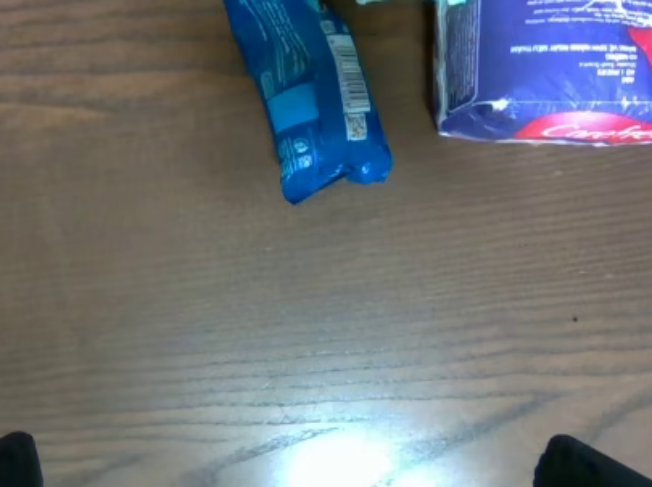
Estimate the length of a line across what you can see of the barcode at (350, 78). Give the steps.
True size ≈ 3.5 cm
Opposite edges: (340, 36), (358, 111)
Size in the image = √((358 − 340)² + (111 − 36)²) = 77 px
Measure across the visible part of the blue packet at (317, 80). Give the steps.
True size ≈ 4.5 cm
Opposite edges: (263, 98), (360, 67)
Size in the image = √((360 − 263)² + (98 − 67)²) = 102 px
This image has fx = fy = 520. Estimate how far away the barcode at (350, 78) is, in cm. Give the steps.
Distance = focal length × true size ÷ size in the image = 520 × 3.5 ÷ 77 = 23.6 cm
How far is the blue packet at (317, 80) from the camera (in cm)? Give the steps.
Distance = focal length × true size ÷ size in the image = 520 × 4.5 ÷ 102 = 22.9 cm
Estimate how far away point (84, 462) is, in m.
0.284
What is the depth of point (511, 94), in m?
0.209
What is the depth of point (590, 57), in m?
0.206
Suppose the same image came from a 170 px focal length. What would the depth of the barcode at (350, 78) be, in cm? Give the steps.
Distance = focal length × true size ÷ size in the image = 170 × 3.5 ÷ 77 = 7.7 cm
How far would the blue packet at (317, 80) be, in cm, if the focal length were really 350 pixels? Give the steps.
Distance = focal length × true size ÷ size in the image = 350 × 4.5 ÷ 102 = 15.4 cm
